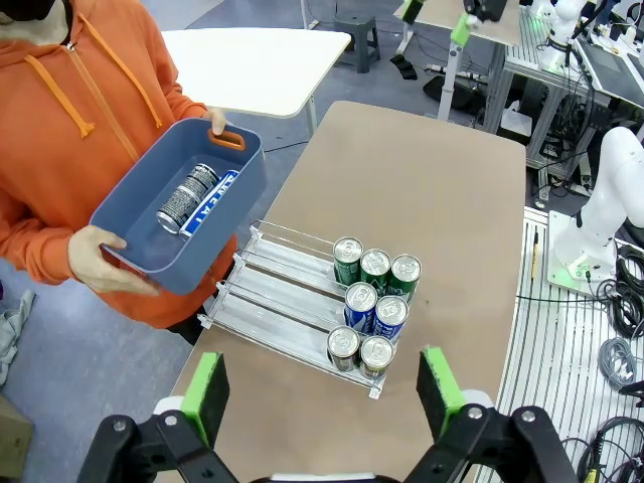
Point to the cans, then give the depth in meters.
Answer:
(371, 298), 0.566 meters

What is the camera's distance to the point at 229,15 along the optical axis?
3655 millimetres

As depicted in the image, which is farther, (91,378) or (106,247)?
(91,378)

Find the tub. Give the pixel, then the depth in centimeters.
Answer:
(216, 243), 54.5 centimeters

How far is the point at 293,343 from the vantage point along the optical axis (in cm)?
67.4

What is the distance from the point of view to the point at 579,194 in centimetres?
190.0

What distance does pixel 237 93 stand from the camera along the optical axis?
1143mm

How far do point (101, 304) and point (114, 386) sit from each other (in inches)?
19.44

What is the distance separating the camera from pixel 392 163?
0.91 m

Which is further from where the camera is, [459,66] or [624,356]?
[459,66]

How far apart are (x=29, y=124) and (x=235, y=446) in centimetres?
63.7

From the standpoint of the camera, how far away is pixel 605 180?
61.6 centimetres

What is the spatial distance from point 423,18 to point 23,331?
2.84 m

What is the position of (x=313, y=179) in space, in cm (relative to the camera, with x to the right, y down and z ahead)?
(-2.6, -16.0, 89.6)

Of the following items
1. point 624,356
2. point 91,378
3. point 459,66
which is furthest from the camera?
point 459,66

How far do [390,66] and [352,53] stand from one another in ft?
1.10

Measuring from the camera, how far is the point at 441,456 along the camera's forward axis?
0.276 ft

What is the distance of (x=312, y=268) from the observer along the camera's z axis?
2.489 feet

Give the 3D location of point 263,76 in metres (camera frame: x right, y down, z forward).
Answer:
(-0.216, -0.594, 1.186)
